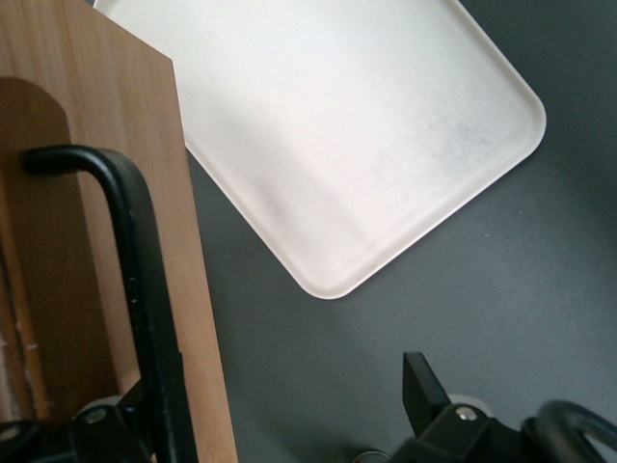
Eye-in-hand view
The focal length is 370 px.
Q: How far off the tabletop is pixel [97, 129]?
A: Approximately 23.5 cm.
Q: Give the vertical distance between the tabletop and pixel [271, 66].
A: Approximately 0.0 cm.
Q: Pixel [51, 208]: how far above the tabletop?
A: Approximately 26.4 cm.
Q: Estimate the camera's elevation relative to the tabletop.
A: Approximately 36.4 cm.
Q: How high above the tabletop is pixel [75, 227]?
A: Approximately 25.7 cm.
